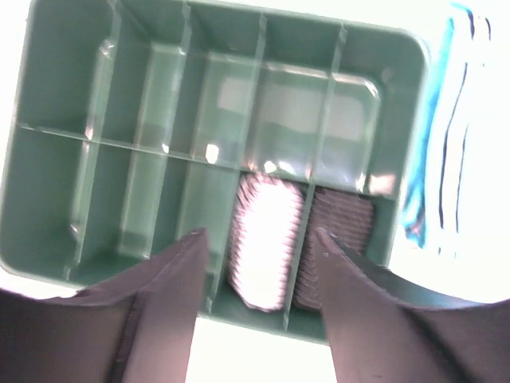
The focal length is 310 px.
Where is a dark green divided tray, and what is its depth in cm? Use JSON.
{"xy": [151, 101], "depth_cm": 31.3}
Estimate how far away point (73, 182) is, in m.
0.311
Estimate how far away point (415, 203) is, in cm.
27.2
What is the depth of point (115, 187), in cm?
29.6
